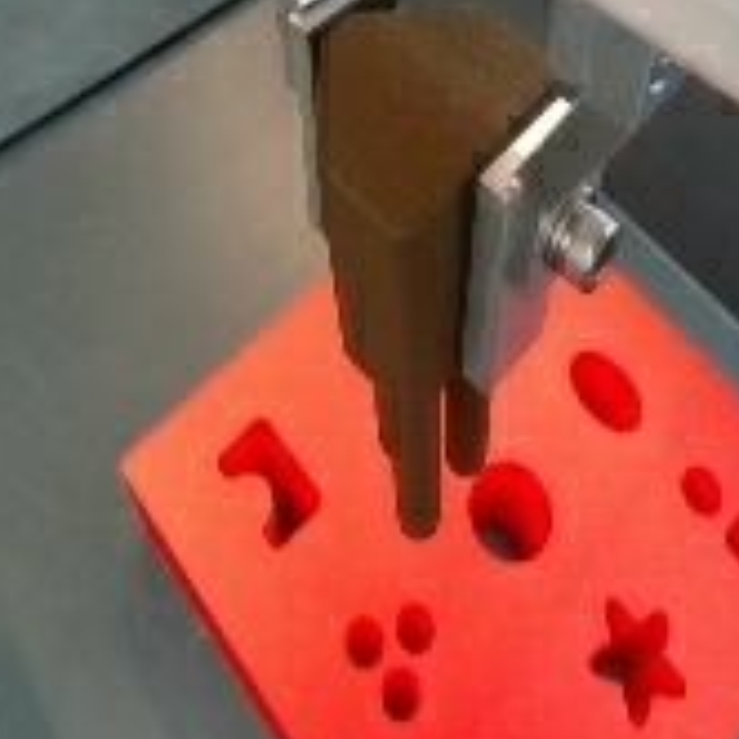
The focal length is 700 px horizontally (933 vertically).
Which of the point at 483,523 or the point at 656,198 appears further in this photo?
the point at 656,198

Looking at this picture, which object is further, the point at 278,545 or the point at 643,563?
the point at 278,545

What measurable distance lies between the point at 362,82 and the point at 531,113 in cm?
3.0

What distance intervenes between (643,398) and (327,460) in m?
0.15

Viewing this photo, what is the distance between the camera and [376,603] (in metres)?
0.27

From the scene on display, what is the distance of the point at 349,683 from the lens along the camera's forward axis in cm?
25.9

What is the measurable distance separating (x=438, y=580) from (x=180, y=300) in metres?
0.20

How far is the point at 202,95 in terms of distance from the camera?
1.505ft

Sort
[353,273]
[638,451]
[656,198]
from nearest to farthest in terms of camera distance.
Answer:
[353,273]
[638,451]
[656,198]

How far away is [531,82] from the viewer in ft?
0.39

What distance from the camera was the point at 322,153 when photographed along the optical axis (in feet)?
0.39

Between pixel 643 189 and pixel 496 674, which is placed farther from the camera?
pixel 643 189

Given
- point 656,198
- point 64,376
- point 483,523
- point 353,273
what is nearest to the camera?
point 353,273

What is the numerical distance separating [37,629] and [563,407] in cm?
24.9

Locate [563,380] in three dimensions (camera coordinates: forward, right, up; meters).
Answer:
(0.321, 0.090, -0.004)

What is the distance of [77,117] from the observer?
0.44m

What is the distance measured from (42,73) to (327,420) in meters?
0.27

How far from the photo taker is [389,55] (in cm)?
12.5

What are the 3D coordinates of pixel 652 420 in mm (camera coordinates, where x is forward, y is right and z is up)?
(314, 130, -18)

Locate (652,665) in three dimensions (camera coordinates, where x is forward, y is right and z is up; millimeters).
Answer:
(278, 116, -91)

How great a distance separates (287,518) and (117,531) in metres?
0.08

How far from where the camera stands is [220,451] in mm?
296

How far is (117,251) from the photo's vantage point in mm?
402
